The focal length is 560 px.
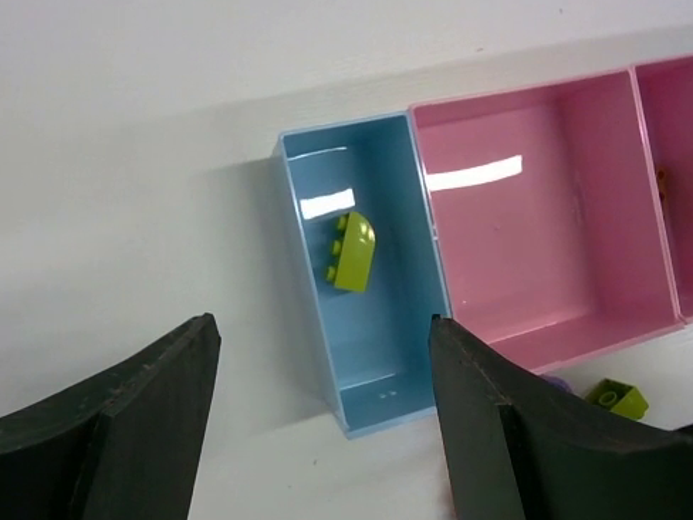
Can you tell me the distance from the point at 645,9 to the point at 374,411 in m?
0.37

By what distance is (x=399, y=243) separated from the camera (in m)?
0.36

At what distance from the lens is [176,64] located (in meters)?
0.34

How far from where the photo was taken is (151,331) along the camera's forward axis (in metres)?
0.34

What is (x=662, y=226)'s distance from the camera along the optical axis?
345 millimetres

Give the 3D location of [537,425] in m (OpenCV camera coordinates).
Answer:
(0.025, 0.022, 0.073)

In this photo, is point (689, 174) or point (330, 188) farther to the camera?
point (689, 174)

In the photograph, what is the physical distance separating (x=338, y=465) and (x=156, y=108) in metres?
0.26

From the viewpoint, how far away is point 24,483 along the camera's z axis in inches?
2.46

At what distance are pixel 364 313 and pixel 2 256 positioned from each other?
221 millimetres

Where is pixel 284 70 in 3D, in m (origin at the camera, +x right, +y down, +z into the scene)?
(-0.040, -0.123, 0.360)

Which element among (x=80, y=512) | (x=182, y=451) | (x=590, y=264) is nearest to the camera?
(x=80, y=512)

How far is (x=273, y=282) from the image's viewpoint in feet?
1.18

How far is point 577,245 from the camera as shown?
1.334ft

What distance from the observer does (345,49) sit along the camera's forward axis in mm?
370

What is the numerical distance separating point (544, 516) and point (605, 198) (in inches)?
14.17

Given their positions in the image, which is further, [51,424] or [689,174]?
[689,174]

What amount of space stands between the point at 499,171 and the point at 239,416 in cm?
24.3

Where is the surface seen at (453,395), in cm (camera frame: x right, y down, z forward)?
(2.3, 2.9, 11.9)

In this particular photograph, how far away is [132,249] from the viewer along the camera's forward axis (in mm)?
338

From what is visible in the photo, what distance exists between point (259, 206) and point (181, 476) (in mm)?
251

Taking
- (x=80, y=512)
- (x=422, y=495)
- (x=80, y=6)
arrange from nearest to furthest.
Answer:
(x=80, y=512) → (x=80, y=6) → (x=422, y=495)

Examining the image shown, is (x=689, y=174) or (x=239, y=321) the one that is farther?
(x=689, y=174)
